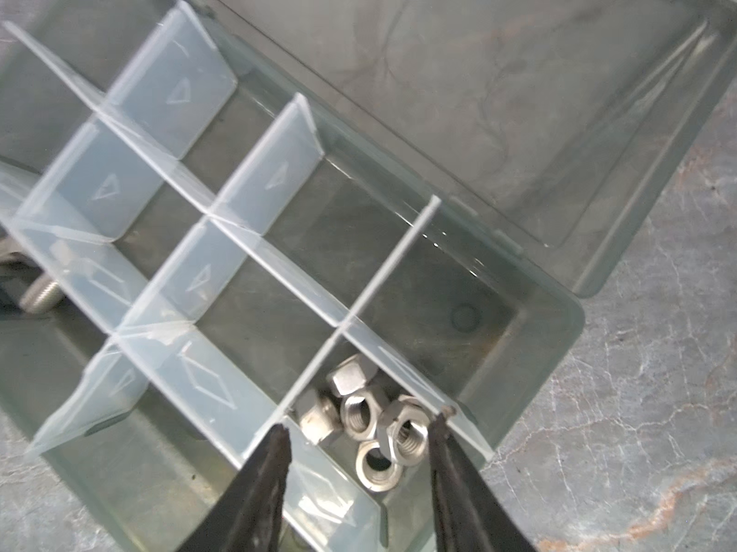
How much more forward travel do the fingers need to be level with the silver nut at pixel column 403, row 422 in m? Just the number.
0.044
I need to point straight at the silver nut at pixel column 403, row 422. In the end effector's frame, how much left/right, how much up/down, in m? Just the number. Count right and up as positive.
(0.026, -0.044)
